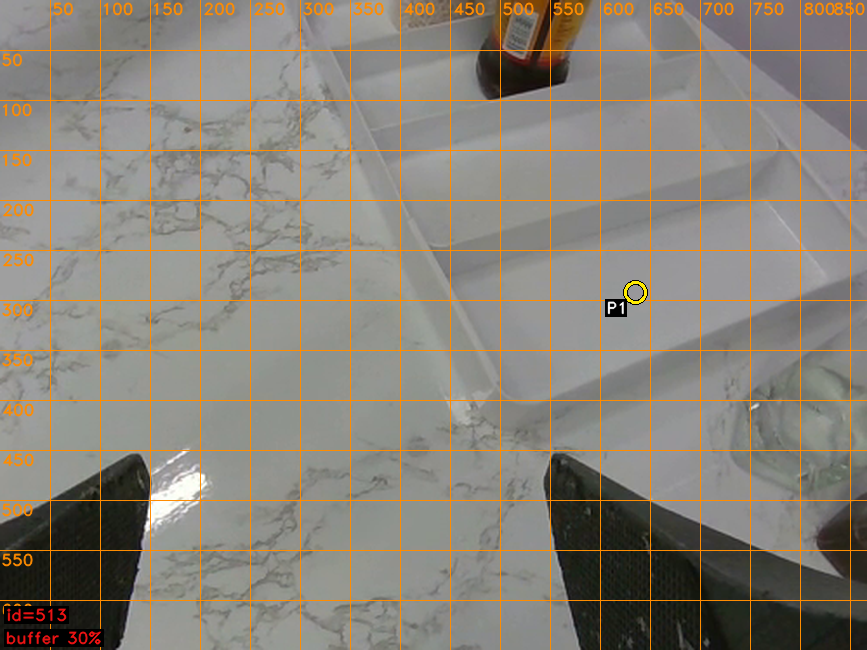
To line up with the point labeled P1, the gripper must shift right.
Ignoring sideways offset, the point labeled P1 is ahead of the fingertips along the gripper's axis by 25 centimeters.
